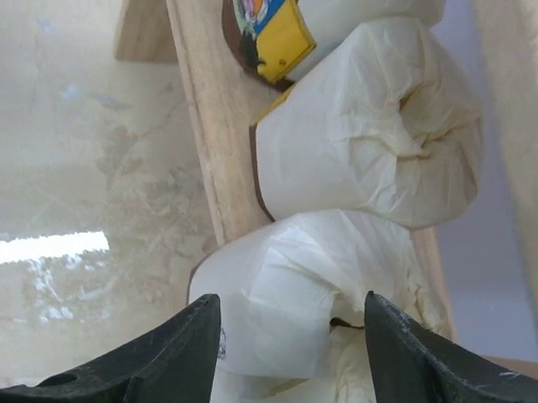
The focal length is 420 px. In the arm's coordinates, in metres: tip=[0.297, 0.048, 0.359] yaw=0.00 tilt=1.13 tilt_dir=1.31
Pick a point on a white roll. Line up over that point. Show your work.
White roll: at (377, 134)
Spot straight below the gripper: (278, 303)
Gap right in the image ≈ 0.050 m
Gap up in the image ≈ 0.079 m
Image right, in the arm's axes = (cos(yaw), sin(yaw)) = (cos(0.00), sin(0.00)) = (1.000, 0.000)
Image up, in the arm's axes = (-sin(yaw), cos(yaw)) = (0.000, 1.000)
Move = gap right * image right + gap up * image up = 0.050 * (1.000, 0.000) + 0.079 * (0.000, 1.000) = (0.050, 0.079) m
Target = tip + move = (0.297, 0.048) + (0.050, 0.079) = (0.347, 0.127) m
Length of the move = sqrt(0.050^2 + 0.079^2) = 0.093 m
Lined up already (within 0.02 m)? 0.093 >= 0.02, so no
